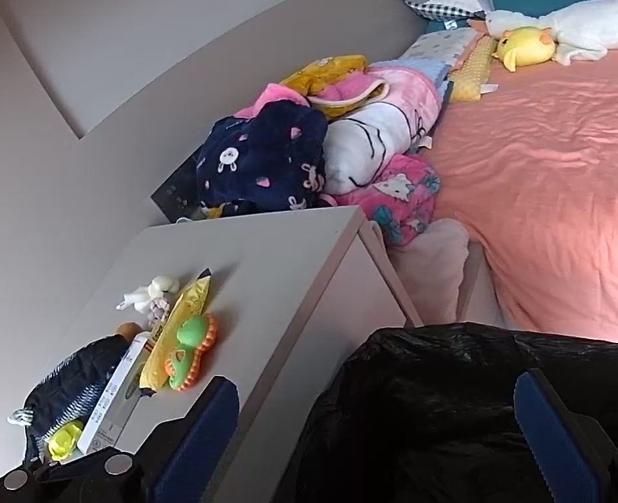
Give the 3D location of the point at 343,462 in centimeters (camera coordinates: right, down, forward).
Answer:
(2.9, 21.1, 36.6)

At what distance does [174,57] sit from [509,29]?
1.117 meters

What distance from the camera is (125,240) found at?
70.6 centimetres

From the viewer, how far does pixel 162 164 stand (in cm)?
75.8

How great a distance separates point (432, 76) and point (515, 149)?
0.404 m

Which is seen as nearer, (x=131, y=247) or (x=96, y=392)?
(x=96, y=392)

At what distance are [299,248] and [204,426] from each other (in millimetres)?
318

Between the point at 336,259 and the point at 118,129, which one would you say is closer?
the point at 336,259

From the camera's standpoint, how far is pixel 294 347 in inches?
13.34

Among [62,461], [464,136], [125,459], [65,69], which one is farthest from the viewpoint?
[464,136]

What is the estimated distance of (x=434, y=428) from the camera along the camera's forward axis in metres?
0.421

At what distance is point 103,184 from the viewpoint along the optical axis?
66.8 cm

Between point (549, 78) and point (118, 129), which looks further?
point (549, 78)

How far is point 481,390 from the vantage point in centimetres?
36.2

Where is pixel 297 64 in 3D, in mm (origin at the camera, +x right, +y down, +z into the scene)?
(-47, -515, 1033)

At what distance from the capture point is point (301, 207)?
65.8cm

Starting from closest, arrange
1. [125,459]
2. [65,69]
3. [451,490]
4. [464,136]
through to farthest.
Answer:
1. [125,459]
2. [451,490]
3. [65,69]
4. [464,136]

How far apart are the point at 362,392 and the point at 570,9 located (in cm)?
141.2

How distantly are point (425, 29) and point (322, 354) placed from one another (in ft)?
5.686

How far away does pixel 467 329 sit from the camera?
337 millimetres

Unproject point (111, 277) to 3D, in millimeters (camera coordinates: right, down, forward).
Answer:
(-356, 41, 659)

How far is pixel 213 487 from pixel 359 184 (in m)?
0.602

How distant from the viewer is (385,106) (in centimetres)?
84.2
